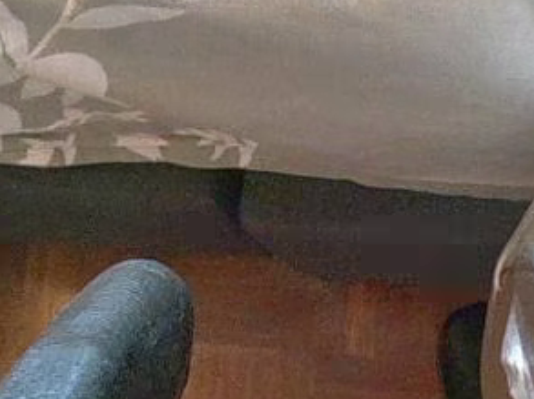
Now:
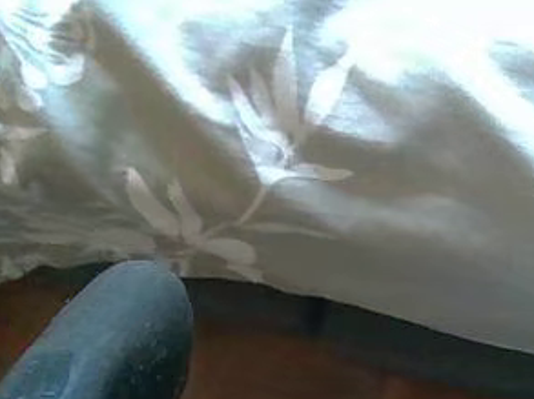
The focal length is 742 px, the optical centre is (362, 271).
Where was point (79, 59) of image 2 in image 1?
out of view
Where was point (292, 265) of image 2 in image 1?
[156, 82]
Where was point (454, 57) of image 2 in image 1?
out of view
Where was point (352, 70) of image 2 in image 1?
out of view
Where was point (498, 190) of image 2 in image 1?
out of view
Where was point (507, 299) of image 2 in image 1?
[424, 83]
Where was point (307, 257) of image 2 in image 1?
[168, 65]
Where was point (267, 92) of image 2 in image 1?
out of view
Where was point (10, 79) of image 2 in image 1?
out of view
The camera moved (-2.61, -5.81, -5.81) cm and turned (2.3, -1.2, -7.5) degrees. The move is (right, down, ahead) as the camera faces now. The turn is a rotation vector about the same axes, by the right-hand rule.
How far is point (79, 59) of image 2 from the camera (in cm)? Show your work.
Match in image 1: out of view, so can't triangulate
Depth ≈ 25.8 cm
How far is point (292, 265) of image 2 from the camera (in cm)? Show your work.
Match in image 1: (156, 82)
Lens distortion: small
With the camera's turn undone = (156, 82) rotated by (-2.3, 1.2, 7.5) degrees = (199, 90)
Shift in y = 90 - 265 = -175 px
Pixels from centre = 90 - 271 = -181 px
Depth = (focal length × move down - pixels from centre × move ahead) / shift = (742 × (-5.81) - (-181) × (-5.81)) / (-175) = (-4311.02 - 1051.61) / (-175) = -5362.63 / (-175) = 30.6 cm
